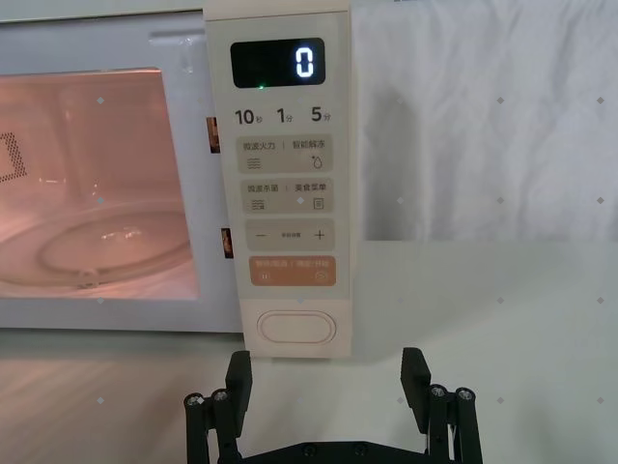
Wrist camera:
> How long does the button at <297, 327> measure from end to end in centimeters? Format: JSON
{"value_cm": 6}
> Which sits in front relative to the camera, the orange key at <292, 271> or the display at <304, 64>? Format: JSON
{"value": "display"}
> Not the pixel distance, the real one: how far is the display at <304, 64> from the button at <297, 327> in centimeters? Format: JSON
{"value_cm": 18}
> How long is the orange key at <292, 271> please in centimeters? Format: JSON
{"value_cm": 6}
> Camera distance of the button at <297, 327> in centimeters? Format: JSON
{"value_cm": 28}
